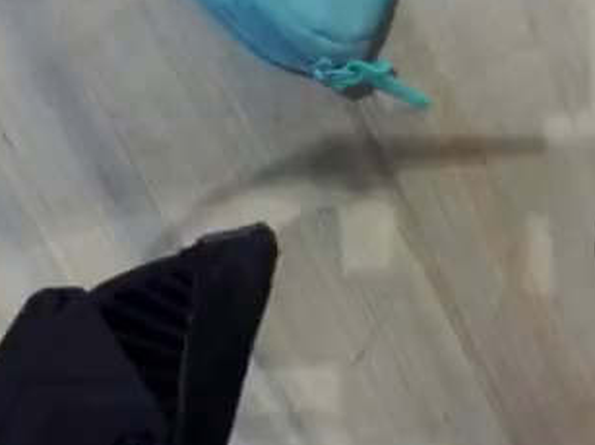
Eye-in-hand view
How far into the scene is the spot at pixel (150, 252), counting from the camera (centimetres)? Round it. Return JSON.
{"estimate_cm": 34}
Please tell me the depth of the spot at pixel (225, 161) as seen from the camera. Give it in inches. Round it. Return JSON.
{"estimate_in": 13}
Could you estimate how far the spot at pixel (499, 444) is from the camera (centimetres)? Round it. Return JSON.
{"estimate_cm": 33}
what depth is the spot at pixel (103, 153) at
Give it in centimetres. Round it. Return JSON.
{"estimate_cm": 33}
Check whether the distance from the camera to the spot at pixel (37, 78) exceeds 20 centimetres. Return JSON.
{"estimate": true}
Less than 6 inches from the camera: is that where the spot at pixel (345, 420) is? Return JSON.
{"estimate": false}
